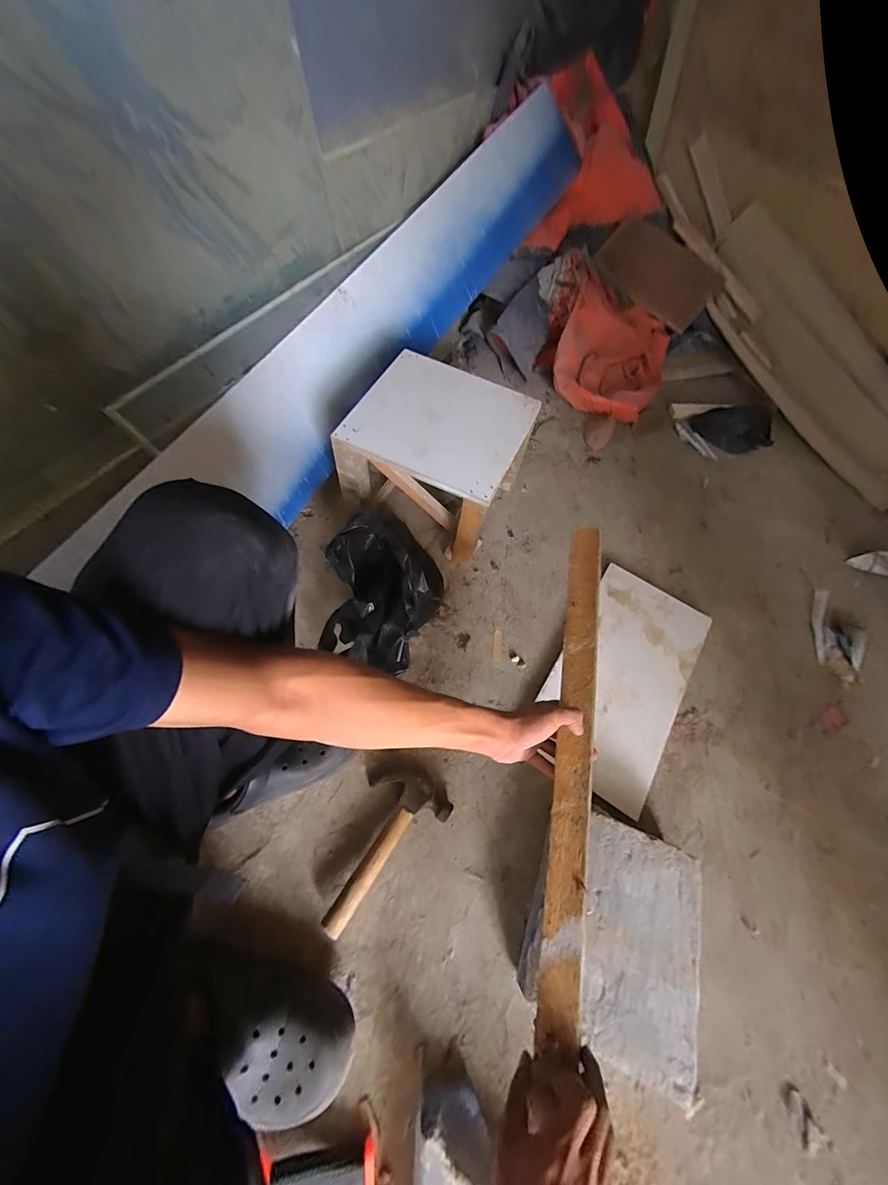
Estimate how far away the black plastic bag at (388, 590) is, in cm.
65.9
